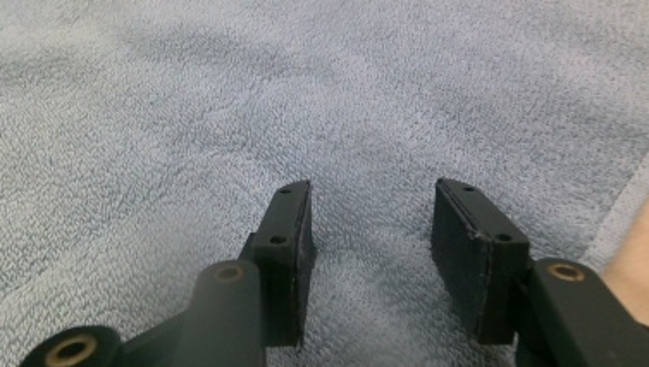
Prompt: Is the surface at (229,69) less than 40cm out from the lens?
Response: Yep.

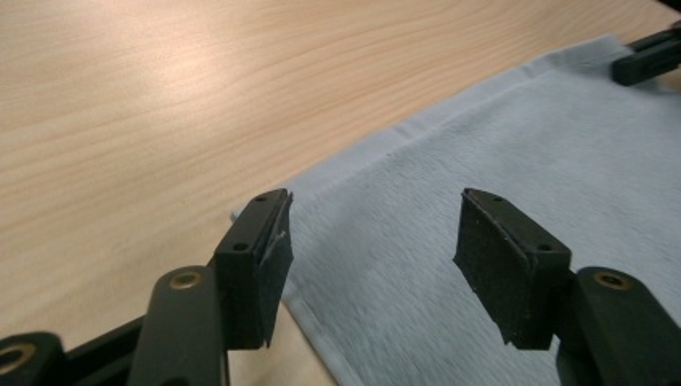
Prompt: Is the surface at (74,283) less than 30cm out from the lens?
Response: Yep.

